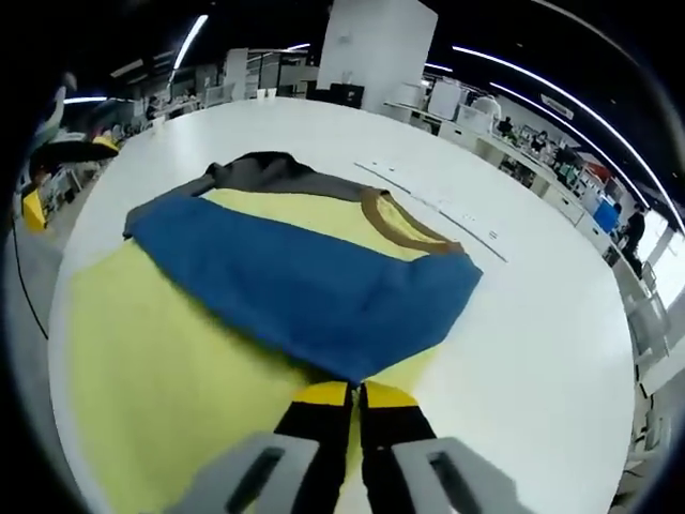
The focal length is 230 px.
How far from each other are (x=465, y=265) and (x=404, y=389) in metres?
0.134

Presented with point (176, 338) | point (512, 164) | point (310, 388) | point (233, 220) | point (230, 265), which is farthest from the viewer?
point (512, 164)

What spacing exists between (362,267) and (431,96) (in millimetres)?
2373

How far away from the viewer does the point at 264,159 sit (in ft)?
0.941

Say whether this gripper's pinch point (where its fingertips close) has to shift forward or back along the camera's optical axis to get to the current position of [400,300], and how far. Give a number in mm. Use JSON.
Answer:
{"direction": "forward", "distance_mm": 33}

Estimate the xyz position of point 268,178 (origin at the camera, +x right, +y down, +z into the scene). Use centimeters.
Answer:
(-11.4, -13.2, 26.9)

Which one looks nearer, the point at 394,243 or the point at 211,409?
the point at 211,409

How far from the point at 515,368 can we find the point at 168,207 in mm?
399

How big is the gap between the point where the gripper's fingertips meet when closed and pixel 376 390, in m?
0.033

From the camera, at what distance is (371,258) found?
0.620ft

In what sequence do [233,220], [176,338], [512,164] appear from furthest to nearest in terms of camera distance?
[512,164] → [233,220] → [176,338]

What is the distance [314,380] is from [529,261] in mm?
330

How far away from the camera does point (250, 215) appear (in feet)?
0.683

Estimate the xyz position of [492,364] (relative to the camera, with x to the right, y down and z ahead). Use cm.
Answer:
(11.7, 7.4, 15.2)

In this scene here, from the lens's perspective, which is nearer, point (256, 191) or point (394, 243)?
point (394, 243)

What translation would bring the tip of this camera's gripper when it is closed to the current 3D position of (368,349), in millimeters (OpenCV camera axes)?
(-1, -9, 9)

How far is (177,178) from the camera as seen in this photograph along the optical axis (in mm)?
278

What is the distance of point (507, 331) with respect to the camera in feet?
0.577

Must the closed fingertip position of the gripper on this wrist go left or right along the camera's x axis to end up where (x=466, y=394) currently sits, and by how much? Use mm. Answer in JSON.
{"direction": "right", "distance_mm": 72}

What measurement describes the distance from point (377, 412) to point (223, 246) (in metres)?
0.175

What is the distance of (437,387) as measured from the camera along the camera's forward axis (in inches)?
5.41

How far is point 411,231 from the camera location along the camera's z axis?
9.45 inches

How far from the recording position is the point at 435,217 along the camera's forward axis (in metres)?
0.279

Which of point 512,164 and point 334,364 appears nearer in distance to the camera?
point 334,364

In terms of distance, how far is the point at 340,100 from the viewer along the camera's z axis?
6.446 ft

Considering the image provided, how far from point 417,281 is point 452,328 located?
5.0cm

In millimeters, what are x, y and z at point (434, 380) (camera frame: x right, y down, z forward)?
(58, 75, 141)
